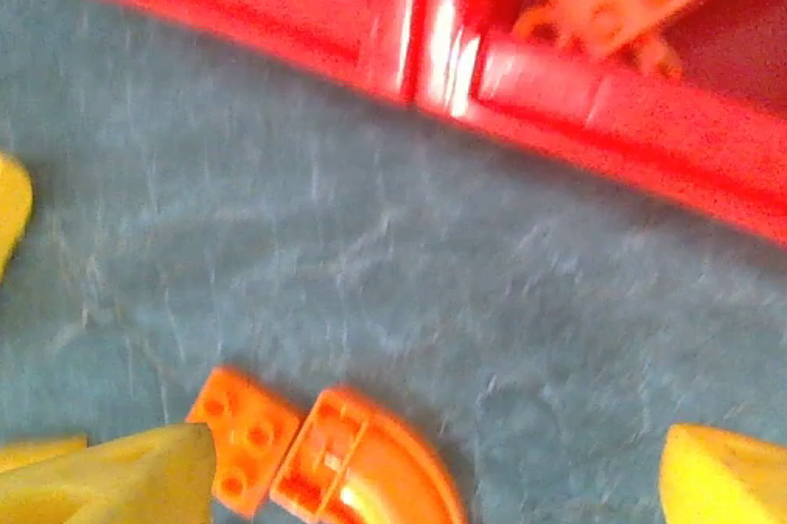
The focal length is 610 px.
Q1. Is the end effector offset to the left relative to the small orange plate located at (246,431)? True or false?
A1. False

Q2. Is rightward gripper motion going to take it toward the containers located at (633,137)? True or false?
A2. True

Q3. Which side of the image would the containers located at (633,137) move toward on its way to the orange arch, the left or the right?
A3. Left

